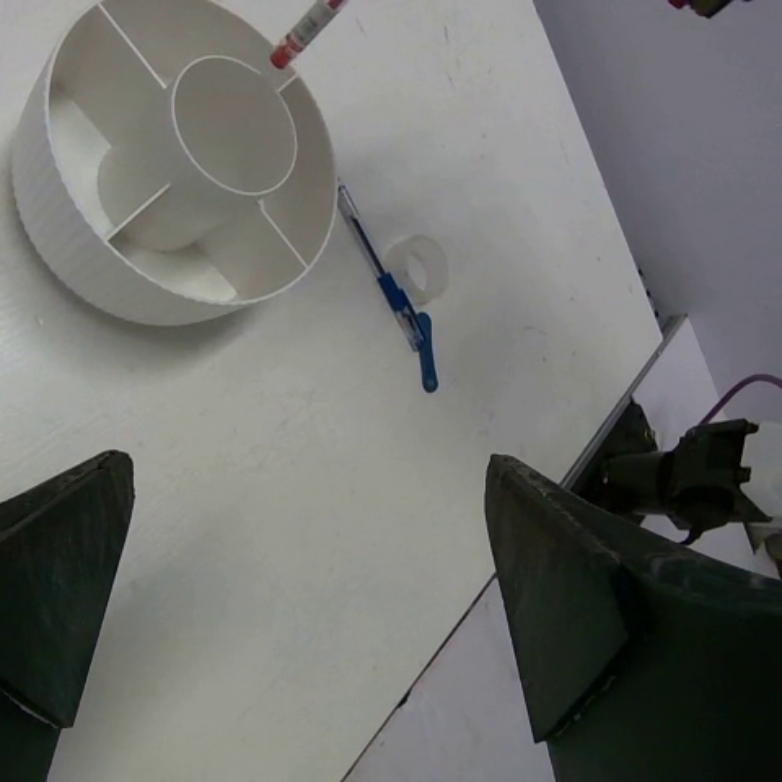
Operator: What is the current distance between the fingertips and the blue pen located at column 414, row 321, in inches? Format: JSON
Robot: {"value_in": 14.2}
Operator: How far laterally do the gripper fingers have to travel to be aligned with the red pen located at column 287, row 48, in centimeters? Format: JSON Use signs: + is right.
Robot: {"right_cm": -1.3}
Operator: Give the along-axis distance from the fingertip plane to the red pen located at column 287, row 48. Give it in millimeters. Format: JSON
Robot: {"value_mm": 201}
